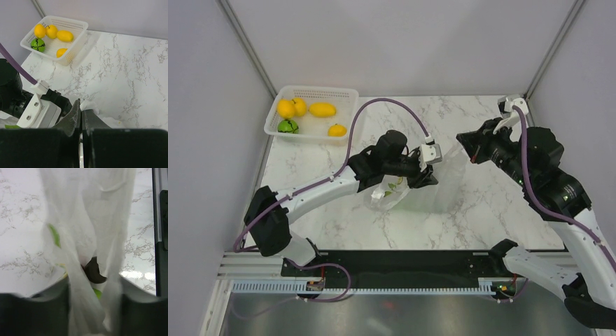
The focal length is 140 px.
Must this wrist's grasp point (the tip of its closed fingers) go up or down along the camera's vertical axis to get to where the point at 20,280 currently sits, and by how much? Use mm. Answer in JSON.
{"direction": "down", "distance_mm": 54}

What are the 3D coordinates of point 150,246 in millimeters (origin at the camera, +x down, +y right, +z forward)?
(-16, 185, 367)

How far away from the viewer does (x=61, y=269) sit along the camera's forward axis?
1.198 feet

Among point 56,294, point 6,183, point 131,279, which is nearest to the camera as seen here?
point 56,294

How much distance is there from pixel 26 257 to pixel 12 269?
0.146ft

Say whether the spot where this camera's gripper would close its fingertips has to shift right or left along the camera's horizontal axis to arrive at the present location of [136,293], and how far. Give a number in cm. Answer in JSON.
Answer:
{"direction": "right", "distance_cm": 2.0}

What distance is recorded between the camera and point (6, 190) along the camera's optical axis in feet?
1.473

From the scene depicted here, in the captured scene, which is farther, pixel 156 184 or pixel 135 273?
pixel 156 184

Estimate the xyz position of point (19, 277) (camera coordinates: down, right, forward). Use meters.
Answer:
(0.065, -0.165, 0.365)

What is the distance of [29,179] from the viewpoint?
0.458m

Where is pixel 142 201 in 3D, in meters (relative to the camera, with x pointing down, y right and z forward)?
(-0.157, 0.183, 0.411)

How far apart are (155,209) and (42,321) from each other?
17.47 inches

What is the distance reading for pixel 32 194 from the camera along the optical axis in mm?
439

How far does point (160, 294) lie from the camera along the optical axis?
32.6cm

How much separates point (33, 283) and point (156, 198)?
1.426 ft

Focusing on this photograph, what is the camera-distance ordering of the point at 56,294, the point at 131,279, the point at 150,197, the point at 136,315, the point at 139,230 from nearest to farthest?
the point at 136,315 < the point at 56,294 < the point at 131,279 < the point at 139,230 < the point at 150,197

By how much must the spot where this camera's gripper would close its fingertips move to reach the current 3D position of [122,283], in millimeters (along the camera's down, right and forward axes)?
(4, 18, -50)

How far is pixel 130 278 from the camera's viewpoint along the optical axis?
0.345 meters

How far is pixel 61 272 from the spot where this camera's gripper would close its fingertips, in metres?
0.226

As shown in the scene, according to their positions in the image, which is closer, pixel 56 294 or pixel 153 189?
pixel 56 294

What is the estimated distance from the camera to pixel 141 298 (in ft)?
0.229

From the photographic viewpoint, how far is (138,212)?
400 millimetres

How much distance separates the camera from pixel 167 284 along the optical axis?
331mm

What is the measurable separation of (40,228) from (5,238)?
10.0cm

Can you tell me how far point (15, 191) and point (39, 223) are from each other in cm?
14.4

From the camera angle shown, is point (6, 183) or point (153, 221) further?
point (6, 183)

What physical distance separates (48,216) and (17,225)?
0.091m
